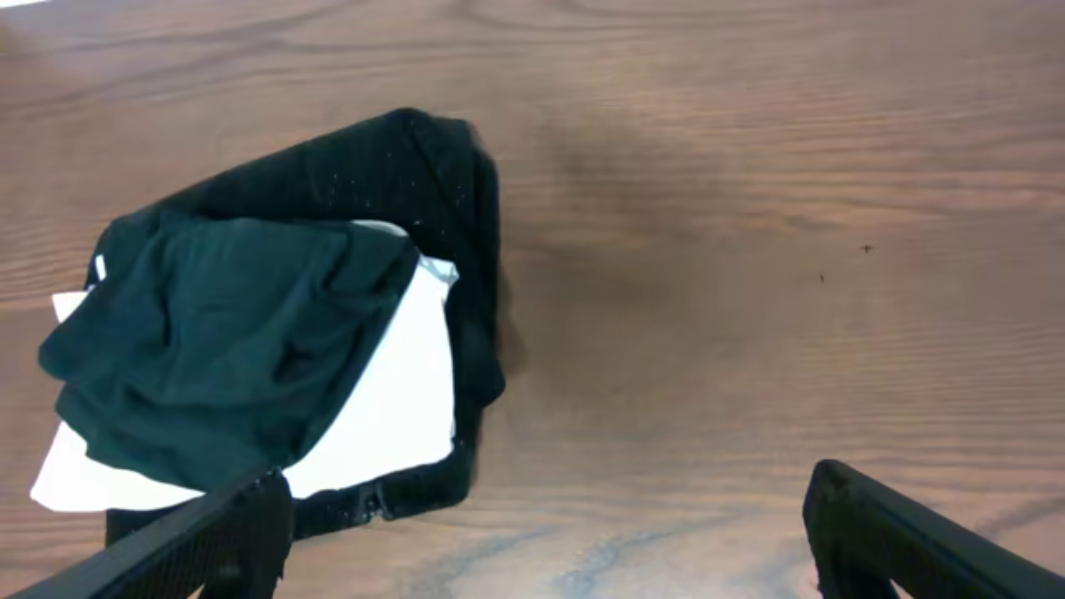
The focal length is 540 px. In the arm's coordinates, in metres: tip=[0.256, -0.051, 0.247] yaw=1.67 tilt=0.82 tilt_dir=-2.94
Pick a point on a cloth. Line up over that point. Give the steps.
Cloth: pixel (386, 435)
Where the gripper would land: (577, 500)
Gap right in the picture ≈ -0.094 m
Gap up in the picture ≈ 0.031 m
Picture right, in the arm's axes = (cos(yaw), sin(yaw)) = (cos(1.67), sin(1.67)) = (-0.099, 0.995)
Picture up, in the arm's axes = (-sin(yaw), cos(yaw)) = (-0.995, -0.099)
Move = gap right × picture right + gap up × picture up = -0.094 × (-0.099, 0.995) + 0.031 × (-0.995, -0.099) = (-0.022, -0.097) m
New position = tip + move = (0.256, -0.051) + (-0.022, -0.097) = (0.234, -0.148) m
Distance to move = √((-0.022)² + (-0.097)²) = 0.099 m
Lined up to begin with (within 0.02 m)? 0.099 ≥ 0.02, so no
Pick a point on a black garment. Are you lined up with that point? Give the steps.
Black garment: pixel (208, 351)
Where the gripper would land: (577, 500)
Gap right in the picture ≈ -0.161 m
Gap up in the picture ≈ 0.060 m
Picture right, in the arm's axes = (cos(yaw), sin(yaw)) = (cos(1.67), sin(1.67)) = (-0.099, 0.995)
Picture up, in the arm's axes = (-sin(yaw), cos(yaw)) = (-0.995, -0.099)
Move = gap right × picture right + gap up × picture up = -0.161 × (-0.099, 0.995) + 0.060 × (-0.995, -0.099) = (-0.044, -0.166) m
New position = tip + move = (0.256, -0.051) + (-0.044, -0.166) = (0.212, -0.217) m
Distance to move = √((-0.044)² + (-0.166)²) = 0.172 m
Lined up (within 0.02 m)? 0.172 ≥ 0.02, so no
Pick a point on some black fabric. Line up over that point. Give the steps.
Black fabric: pixel (401, 168)
Where the gripper would land: (577, 500)
Gap right in the picture ≈ -0.109 m
Gap up in the picture ≈ 0.204 m
Picture right, in the arm's axes = (cos(yaw), sin(yaw)) = (cos(1.67), sin(1.67)) = (-0.099, 0.995)
Picture up, in the arm's axes = (-sin(yaw), cos(yaw)) = (-0.995, -0.099)
Move = gap right × picture right + gap up × picture up = -0.109 × (-0.099, 0.995) + 0.204 × (-0.995, -0.099) = (-0.192, -0.129) m
New position = tip + move = (0.256, -0.051) + (-0.192, -0.129) = (0.064, -0.180) m
Distance to move = √((-0.192)² + (-0.129)²) = 0.231 m
Lined up to begin with (within 0.02 m)? 0.231 ≥ 0.02, so no
